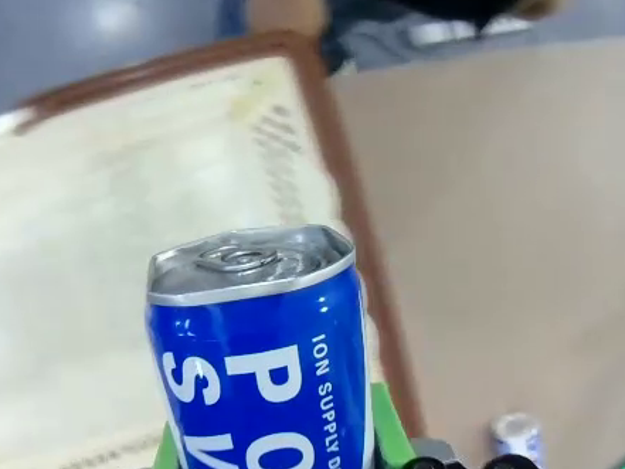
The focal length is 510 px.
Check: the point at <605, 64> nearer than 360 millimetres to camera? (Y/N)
N
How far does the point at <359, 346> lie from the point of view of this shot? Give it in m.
0.106
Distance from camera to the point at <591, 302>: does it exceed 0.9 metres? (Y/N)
N
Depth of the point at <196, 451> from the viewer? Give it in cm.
10.3
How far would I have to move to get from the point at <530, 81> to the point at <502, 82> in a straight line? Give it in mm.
54
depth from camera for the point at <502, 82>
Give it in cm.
58.4
